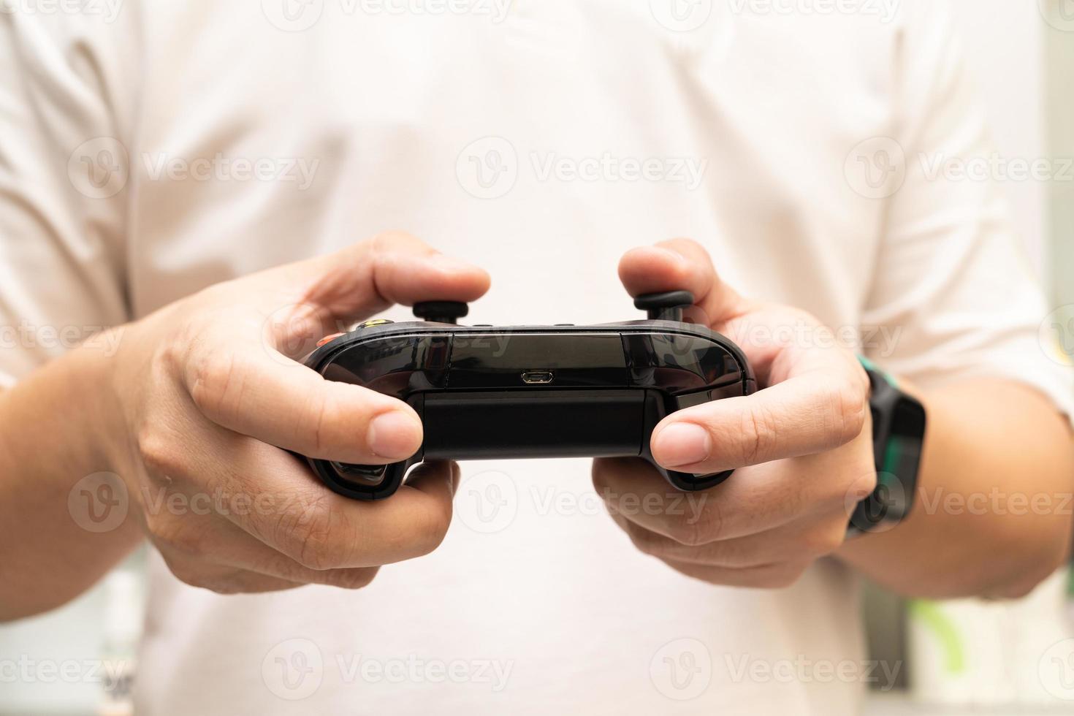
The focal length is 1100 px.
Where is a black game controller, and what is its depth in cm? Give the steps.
Pixel: (532, 384)
Endpoints: (313, 368), (751, 375)
Apparent size = √((751 - 313)² + (375 - 368)²) = 438 px
True size ≈ 14.8 cm
Depth = focal length · true size / apparent size = 1100 · 14.8 / 438 = 37.2 cm
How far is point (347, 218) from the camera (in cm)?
54.7
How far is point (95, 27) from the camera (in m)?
0.53
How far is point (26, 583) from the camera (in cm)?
51.5
